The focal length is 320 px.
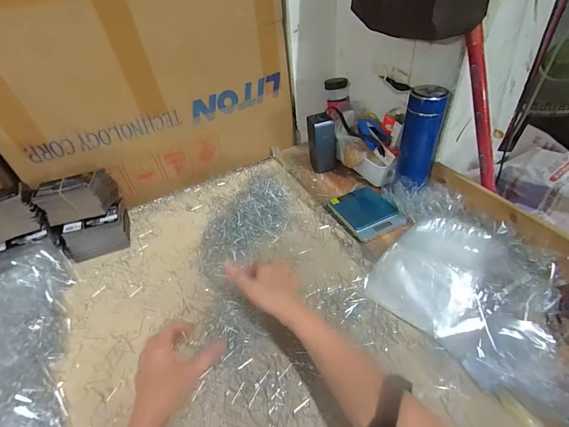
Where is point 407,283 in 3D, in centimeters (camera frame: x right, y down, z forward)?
(18.6, 10.6, 48.3)

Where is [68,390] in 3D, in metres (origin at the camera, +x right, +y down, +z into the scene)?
(-0.285, 0.234, 0.440)

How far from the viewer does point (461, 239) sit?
506 mm

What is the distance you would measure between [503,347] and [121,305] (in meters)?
0.560

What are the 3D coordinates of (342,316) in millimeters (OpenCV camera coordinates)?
(89, 154, 486)

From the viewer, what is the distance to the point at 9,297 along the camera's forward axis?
1.632ft

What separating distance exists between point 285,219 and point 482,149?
0.365 m

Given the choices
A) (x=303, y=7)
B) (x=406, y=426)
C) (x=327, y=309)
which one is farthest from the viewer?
(x=303, y=7)

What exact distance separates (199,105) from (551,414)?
727 millimetres

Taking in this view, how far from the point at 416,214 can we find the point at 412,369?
0.926 feet

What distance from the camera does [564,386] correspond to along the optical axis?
15.00 inches

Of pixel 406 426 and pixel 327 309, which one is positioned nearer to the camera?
pixel 406 426

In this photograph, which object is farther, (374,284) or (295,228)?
(295,228)

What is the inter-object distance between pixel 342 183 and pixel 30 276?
0.591m

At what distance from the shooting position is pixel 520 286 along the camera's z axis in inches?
17.42

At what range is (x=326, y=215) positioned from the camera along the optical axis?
0.653 metres

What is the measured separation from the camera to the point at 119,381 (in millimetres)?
447

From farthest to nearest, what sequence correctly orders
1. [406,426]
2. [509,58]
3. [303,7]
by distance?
[303,7], [509,58], [406,426]

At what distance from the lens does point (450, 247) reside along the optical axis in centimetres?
50.2

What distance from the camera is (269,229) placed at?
24.79 inches

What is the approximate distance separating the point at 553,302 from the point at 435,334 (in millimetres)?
172

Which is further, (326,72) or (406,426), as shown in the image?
(326,72)

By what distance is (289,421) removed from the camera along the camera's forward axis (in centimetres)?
39.3
